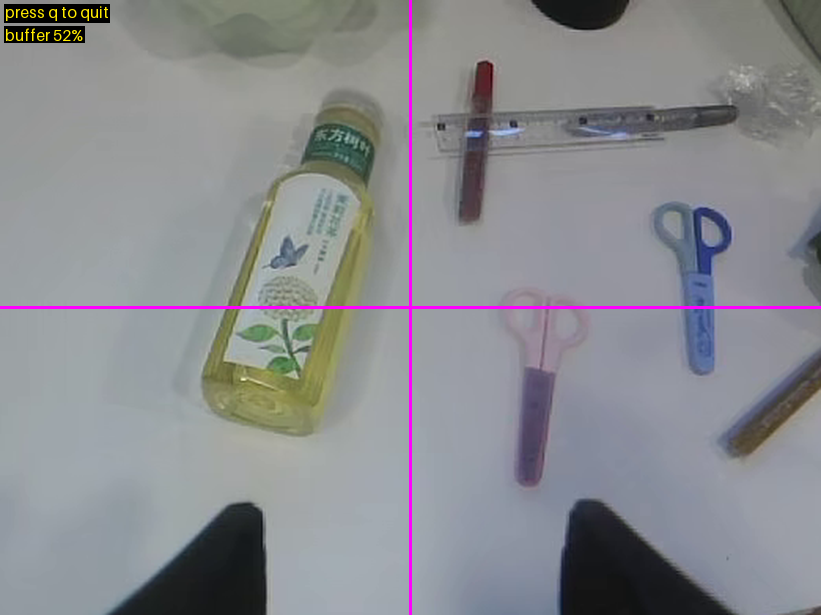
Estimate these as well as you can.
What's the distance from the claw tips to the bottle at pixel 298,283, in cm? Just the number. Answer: 27.7
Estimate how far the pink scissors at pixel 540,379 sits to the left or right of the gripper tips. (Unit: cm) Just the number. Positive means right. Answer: 7.7
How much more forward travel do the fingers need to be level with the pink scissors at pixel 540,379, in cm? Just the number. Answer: 31.3
